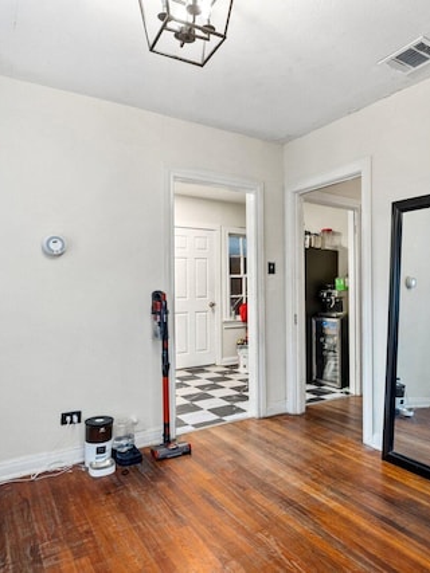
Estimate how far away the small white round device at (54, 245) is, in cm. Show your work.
Opposite edges: (42, 246), (66, 246)
Real span ≈ 16.9 cm
Apparent span = 66 - 42 = 24 px
Focal length ≈ 410 px
Distance from the camera = focal length × real span / apparent span = 410 × 16.9 / 24 = 288.7 cm
